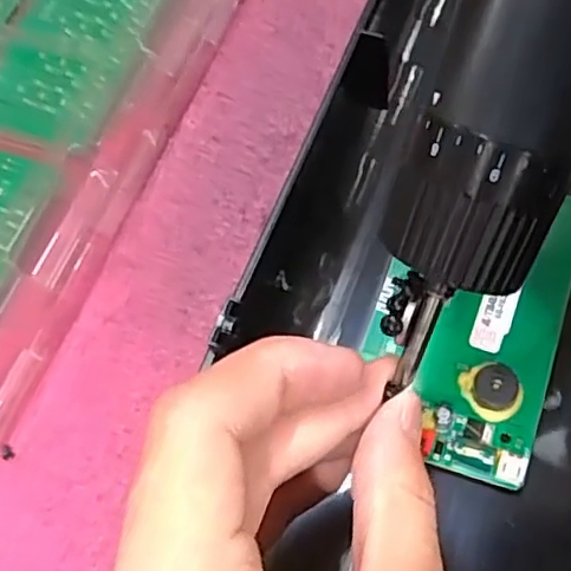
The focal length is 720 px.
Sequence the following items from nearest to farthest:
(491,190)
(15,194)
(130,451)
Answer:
1. (491,190)
2. (130,451)
3. (15,194)

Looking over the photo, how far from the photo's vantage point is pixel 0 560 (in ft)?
0.768

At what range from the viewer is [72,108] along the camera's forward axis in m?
0.303

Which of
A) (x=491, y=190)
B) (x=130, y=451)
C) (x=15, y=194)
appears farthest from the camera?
(x=15, y=194)

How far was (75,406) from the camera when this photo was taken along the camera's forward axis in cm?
25.3

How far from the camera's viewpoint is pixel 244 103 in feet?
1.001

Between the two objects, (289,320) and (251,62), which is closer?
(289,320)

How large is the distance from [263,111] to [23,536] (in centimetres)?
18.3

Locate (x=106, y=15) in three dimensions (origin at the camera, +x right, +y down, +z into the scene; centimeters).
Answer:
(-7.7, -11.8, 32.2)

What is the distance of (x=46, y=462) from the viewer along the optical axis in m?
0.246

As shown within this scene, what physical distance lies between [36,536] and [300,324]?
11.0 centimetres

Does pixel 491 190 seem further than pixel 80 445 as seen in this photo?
No

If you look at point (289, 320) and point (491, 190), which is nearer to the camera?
point (491, 190)

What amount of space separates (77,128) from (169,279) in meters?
0.079

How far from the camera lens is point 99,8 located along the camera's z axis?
12.77 inches

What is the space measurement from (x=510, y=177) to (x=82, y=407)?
0.175 meters

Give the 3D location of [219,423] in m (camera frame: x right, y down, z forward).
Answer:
(-0.012, 0.025, 0.128)

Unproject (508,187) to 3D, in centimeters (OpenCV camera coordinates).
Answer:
(4.3, -1.9, 13.5)

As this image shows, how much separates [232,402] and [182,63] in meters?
0.211

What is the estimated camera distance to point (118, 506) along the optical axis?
0.772ft

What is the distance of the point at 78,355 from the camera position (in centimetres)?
26.1

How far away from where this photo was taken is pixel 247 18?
32.5 cm
